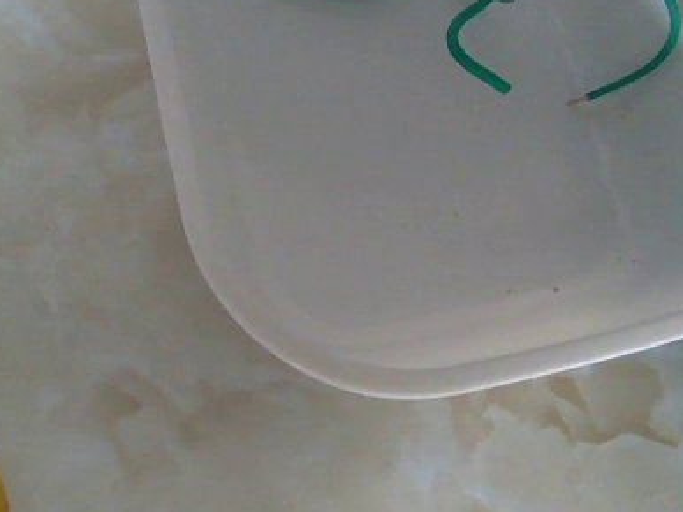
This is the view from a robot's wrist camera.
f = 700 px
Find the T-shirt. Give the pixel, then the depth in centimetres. Not visible.
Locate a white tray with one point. (495, 305)
